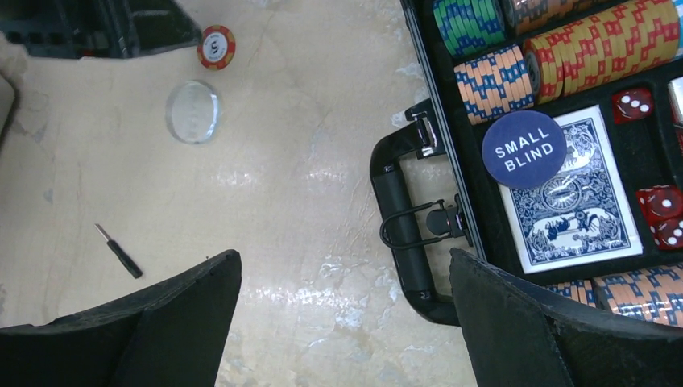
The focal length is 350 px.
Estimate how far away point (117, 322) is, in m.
0.069
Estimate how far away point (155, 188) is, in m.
0.347
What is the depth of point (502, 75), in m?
0.202
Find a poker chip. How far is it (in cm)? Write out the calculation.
Location: (217, 47)
Opposite edges: (208, 68), (225, 27)
Apparent size = sqrt((225 - 208)**2 + (68 - 27)**2) = 44 px
True size ~ 3.9 cm
Depth = focal length * true size / apparent size = 350 * 3.9 / 44 = 31.0 cm
